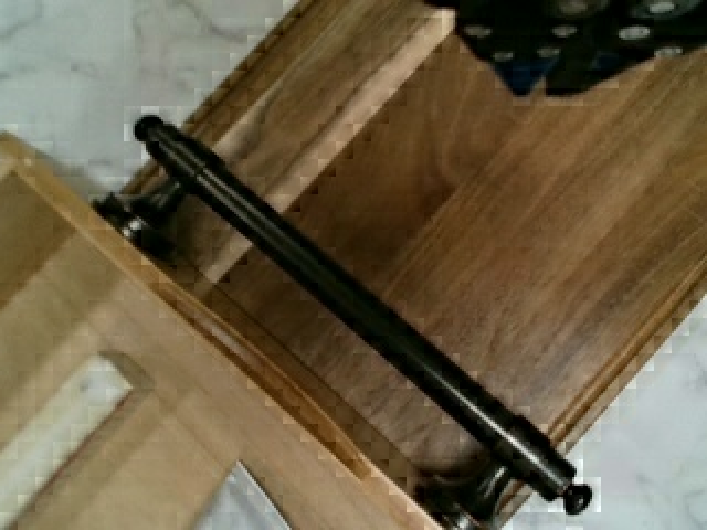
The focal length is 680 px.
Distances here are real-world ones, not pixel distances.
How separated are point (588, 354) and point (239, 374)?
197 mm

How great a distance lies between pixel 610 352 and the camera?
0.38 m

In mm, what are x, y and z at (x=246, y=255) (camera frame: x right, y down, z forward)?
(-67, -6, 434)

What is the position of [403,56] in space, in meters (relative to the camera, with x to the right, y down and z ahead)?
(0.032, -0.134, 0.434)

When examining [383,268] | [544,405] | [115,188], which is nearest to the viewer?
[544,405]

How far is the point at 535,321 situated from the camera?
15.43 inches

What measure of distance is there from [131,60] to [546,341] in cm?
33.8

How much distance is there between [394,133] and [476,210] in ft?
0.24

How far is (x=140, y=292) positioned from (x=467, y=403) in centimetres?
21.3

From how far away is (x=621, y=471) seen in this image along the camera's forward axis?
386 mm

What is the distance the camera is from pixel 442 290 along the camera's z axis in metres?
0.41

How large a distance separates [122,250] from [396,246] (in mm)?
157

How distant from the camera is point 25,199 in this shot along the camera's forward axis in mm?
382

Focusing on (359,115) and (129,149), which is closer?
(359,115)

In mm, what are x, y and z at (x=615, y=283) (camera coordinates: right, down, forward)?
(152, 11, 387)

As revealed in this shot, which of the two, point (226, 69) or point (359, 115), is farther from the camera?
point (226, 69)

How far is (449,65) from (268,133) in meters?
0.12

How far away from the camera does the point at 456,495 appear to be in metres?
0.31

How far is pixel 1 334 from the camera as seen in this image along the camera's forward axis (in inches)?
17.04

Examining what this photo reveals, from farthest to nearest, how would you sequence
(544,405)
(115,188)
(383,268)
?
(115,188) > (383,268) > (544,405)

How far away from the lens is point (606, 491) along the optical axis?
0.39m

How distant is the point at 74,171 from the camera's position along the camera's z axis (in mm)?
477

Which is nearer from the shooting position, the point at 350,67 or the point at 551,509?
the point at 551,509
